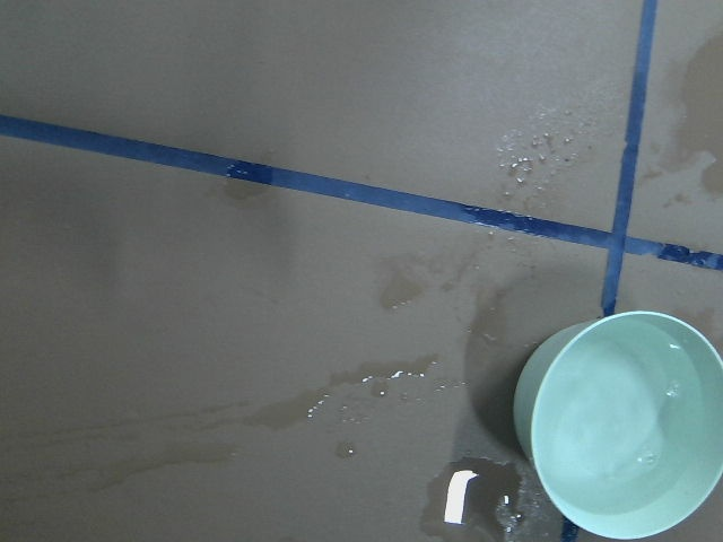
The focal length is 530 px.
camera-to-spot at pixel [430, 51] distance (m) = 0.300
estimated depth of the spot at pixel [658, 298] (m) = 0.325
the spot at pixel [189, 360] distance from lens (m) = 0.279
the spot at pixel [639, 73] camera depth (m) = 0.321
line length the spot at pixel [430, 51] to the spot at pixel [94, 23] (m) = 0.180
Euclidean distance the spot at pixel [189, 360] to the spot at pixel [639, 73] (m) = 0.315
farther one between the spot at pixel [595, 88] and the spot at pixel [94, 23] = spot at pixel [595, 88]
